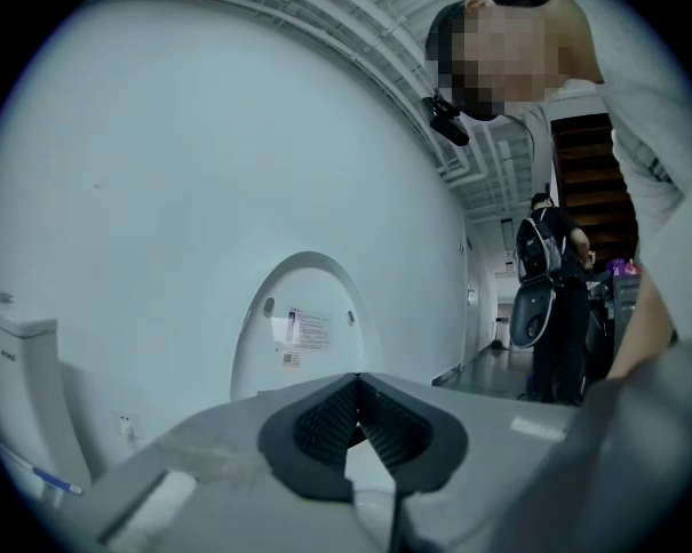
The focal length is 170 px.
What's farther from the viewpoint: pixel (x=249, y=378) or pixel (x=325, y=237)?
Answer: Pixel (x=325, y=237)
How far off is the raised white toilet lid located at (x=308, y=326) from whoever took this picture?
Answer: ~460 millimetres
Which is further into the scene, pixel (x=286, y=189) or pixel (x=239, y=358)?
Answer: Pixel (x=286, y=189)
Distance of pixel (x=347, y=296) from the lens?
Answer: ~578 millimetres
